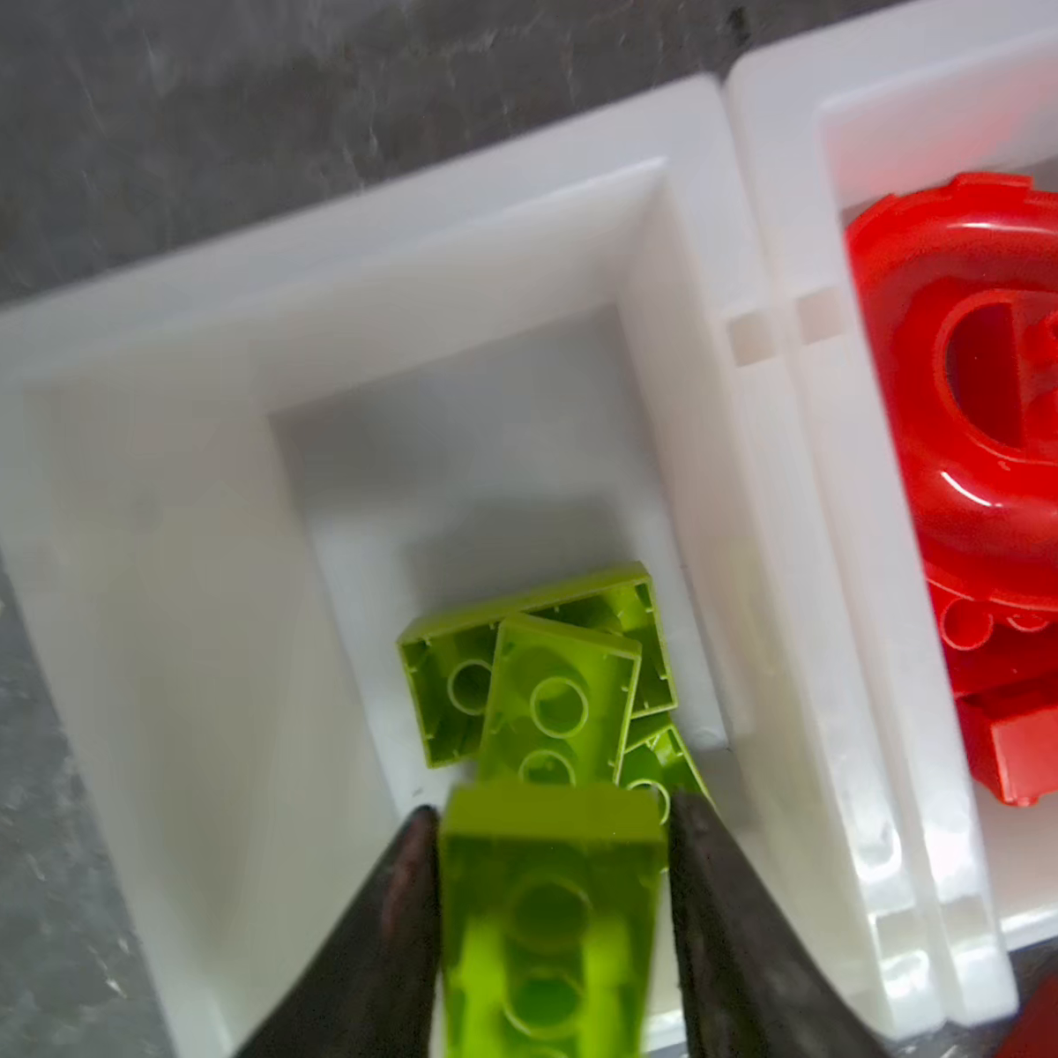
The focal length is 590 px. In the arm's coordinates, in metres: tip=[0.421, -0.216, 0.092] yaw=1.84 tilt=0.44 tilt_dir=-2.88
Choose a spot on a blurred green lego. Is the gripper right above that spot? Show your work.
Blurred green lego: pixel (551, 917)
Going straight down, the gripper lands at: (558, 843)
Offset right in the picture: about -0.001 m
Offset up in the picture: about -0.002 m
Picture right, in the arm's axes = (cos(yaw), sin(yaw)) = (cos(1.84), sin(1.84)) = (-0.266, 0.964)
Picture up, in the arm's axes = (-sin(yaw), cos(yaw)) = (-0.964, -0.266)
Move = offset right * picture right + offset up * picture up = -0.001 * (-0.266, 0.964) + (-0.002) * (-0.964, -0.266) = (0.002, 0.000) m
New position = tip + move = (0.421, -0.216) + (0.002, 0.000) = (0.423, -0.216) m
Distance to move = sqrt(0.002^2 + 0.000^2) = 0.002 m
Lined up (within 0.02 m)? 0.002 < 0.02, so yes
